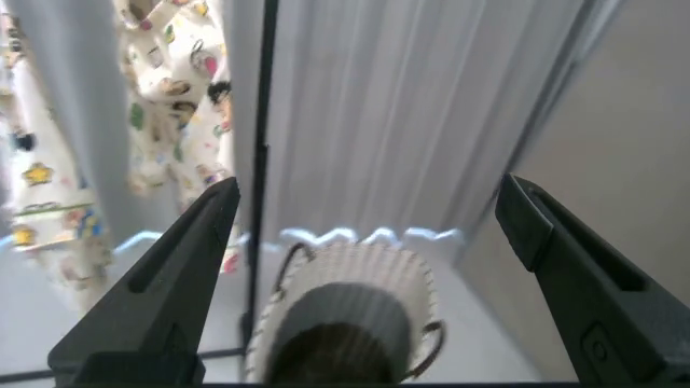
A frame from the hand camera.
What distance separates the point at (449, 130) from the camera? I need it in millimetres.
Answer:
1452
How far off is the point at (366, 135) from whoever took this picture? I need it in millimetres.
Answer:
1349
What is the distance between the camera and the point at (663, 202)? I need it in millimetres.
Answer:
928
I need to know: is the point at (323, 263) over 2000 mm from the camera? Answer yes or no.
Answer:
no
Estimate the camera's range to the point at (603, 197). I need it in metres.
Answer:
1.069
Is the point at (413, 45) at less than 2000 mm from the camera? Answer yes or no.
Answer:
yes
